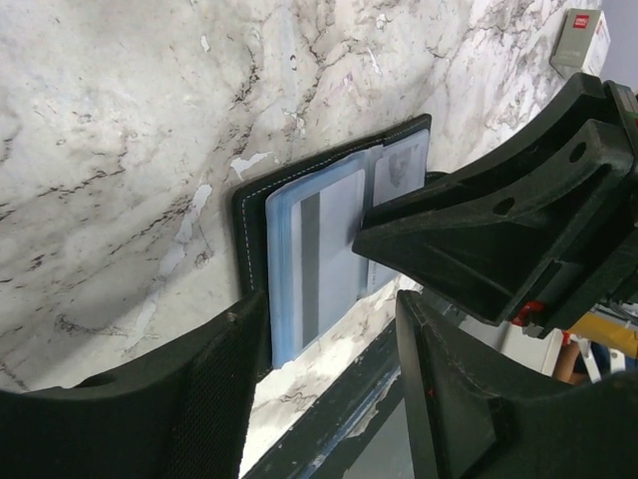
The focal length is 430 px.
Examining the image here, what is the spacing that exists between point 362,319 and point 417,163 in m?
0.111

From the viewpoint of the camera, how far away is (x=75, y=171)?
12.1 cm

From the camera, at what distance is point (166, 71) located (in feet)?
0.432

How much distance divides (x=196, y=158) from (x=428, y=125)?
15.9 cm

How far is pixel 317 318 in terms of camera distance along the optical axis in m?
0.226

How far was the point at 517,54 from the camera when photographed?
1.178ft

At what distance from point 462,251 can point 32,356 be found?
0.164 meters

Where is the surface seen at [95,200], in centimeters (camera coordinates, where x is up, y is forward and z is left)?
(1.1, 12.8, 6.4)

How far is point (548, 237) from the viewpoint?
16.3cm

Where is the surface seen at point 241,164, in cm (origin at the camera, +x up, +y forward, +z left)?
(2.8, 16.6, 2.9)

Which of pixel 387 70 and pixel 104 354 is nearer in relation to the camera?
pixel 104 354

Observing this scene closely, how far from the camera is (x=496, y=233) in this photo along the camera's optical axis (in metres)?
0.180

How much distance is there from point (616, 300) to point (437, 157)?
161 millimetres

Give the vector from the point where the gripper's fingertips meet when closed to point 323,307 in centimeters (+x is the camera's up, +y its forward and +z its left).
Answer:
(-1.6, 7.9, 0.2)

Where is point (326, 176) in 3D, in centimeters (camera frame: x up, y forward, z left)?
(2.8, 19.1, -0.4)

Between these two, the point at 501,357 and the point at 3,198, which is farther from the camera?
the point at 3,198

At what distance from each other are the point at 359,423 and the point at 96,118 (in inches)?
11.99

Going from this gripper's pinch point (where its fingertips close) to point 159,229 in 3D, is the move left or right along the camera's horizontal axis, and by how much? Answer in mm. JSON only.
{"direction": "left", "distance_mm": 57}

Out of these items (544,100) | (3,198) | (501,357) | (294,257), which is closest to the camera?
(501,357)

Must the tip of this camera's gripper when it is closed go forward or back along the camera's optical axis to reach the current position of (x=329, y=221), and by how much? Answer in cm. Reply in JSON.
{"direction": "forward", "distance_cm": 5.4}

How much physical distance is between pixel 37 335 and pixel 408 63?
205mm

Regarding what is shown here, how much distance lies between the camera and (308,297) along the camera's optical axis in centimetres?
21.2

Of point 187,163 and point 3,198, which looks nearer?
point 3,198

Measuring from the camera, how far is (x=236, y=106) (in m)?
0.154

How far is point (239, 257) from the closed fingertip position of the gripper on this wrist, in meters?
0.047

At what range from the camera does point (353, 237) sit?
22.6 cm

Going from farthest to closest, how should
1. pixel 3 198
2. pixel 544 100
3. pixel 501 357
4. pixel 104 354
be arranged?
1. pixel 544 100
2. pixel 104 354
3. pixel 3 198
4. pixel 501 357
